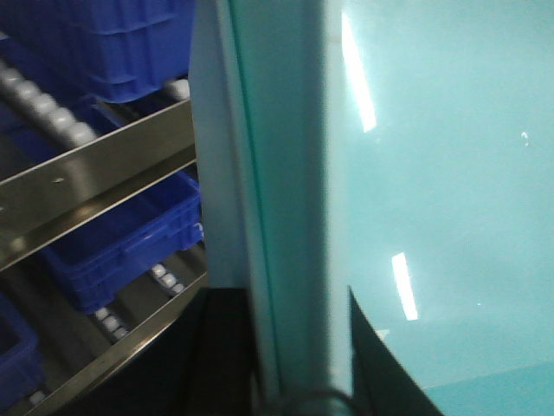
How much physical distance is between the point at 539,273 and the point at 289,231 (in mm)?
183

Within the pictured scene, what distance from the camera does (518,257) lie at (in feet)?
0.673

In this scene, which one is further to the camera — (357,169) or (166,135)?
(166,135)

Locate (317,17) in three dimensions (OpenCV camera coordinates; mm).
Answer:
(8, -28, 69)

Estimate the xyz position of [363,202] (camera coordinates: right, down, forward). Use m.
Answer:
(0.036, 0.005, 0.160)

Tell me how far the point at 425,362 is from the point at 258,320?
0.128 metres

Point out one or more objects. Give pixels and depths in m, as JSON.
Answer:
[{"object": "bin", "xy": [433, 172], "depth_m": 0.183}]

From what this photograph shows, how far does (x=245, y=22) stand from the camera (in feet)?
0.281

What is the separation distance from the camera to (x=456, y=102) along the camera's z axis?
19.0cm

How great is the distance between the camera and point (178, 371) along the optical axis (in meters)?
0.072

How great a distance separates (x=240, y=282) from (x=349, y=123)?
78 millimetres

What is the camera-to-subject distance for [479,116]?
200mm

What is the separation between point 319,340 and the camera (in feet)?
0.255

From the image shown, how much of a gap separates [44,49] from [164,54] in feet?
0.510

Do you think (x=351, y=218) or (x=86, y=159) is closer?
(x=351, y=218)

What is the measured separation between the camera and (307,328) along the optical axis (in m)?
0.079

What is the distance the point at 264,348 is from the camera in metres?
0.086

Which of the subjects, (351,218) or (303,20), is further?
(351,218)
